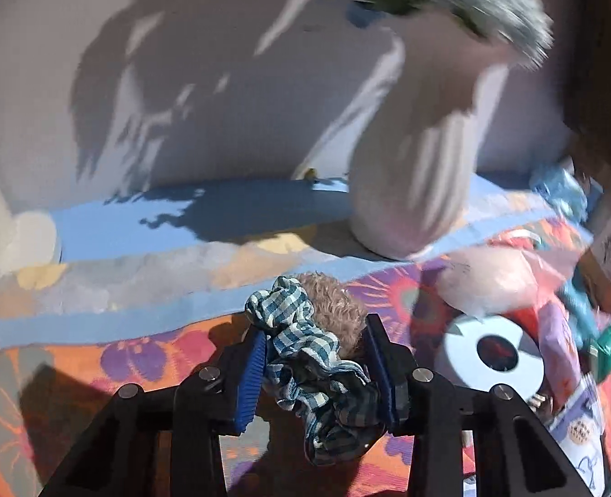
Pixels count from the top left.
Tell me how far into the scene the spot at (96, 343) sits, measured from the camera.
The spot at (96, 343) is at a depth of 11.6 cm.
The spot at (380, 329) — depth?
From where the picture was taken, the spot at (380, 329) is about 10.0 cm away.
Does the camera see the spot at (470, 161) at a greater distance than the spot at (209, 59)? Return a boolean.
false
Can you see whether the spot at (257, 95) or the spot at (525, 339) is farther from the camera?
Seen from the camera, of the spot at (257, 95) and the spot at (525, 339) the further one is the spot at (257, 95).
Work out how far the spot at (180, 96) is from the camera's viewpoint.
The camera depth at the spot at (180, 96) is 19.4 cm.
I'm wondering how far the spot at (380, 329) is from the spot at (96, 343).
A straight line from the spot at (96, 343) to the spot at (380, 329) would be 14.7 cm long.
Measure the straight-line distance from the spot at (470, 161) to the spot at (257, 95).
Taking depth into account, the spot at (470, 161) and the spot at (257, 95) are 18.2 cm apart.
